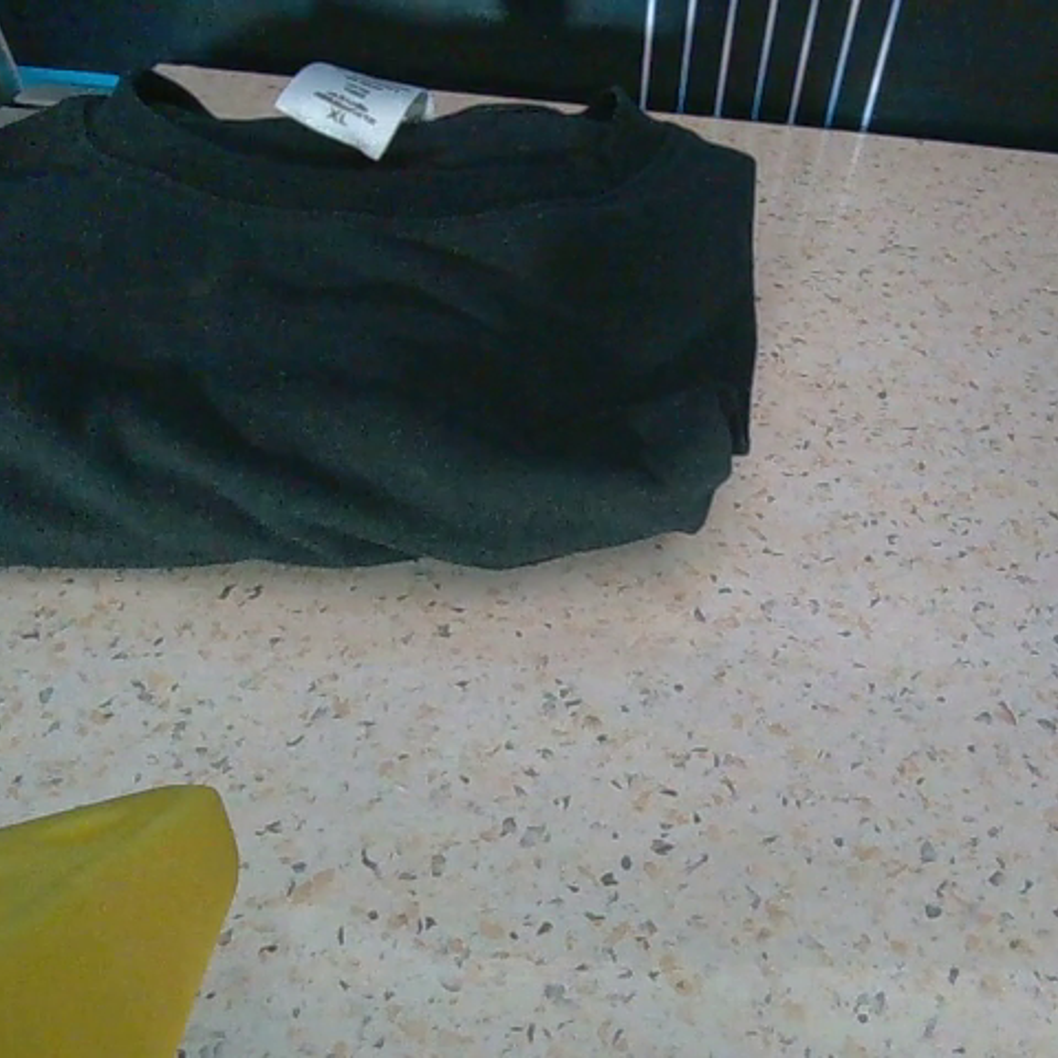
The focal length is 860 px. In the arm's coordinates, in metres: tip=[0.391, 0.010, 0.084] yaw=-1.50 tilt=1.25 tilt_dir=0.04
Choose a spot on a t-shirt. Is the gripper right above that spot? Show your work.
T-shirt: pixel (234, 340)
Where the gripper would land: (609, 1029)
Gap right in the picture ≈ -0.098 m
Gap up in the picture ≈ 0.131 m
Picture right, in the arm's axes = (cos(yaw), sin(yaw)) = (cos(-1.50), sin(-1.50)) = (0.071, -0.997)
Picture up, in the arm's axes = (-sin(yaw), cos(yaw)) = (0.997, 0.071)
Move = gap right × picture right + gap up × picture up = -0.098 × (0.071, -0.997) + 0.131 × (0.997, 0.071) = (0.124, 0.107) m
Target = tip + move = (0.391, 0.010) + (0.124, 0.107) = (0.515, 0.117) m
Length of the move = √(0.124² + 0.107²) = 0.164 m
Lined up (within 0.02 m)? 0.164 ≥ 0.02, so no
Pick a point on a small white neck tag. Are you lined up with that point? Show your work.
Small white neck tag: pixel (351, 109)
Where the gripper would land: (609, 1029)
Gap right in the picture ≈ -0.086 m
Gap up in the picture ≈ 0.205 m
Picture right, in the arm's axes = (cos(yaw), sin(yaw)) = (cos(-1.50), sin(-1.50)) = (0.071, -0.997)
Picture up, in the arm's axes = (-sin(yaw), cos(yaw)) = (0.997, 0.071)
Move = gap right × picture right + gap up × picture up = -0.086 × (0.071, -0.997) + 0.205 × (0.997, 0.071) = (0.198, 0.100) m
Target = tip + move = (0.391, 0.010) + (0.198, 0.100) = (0.589, 0.110) m
Length of the move = √(0.198² + 0.100²) = 0.222 m
Lined up (within 0.02 m)? 0.222 ≥ 0.02, so no
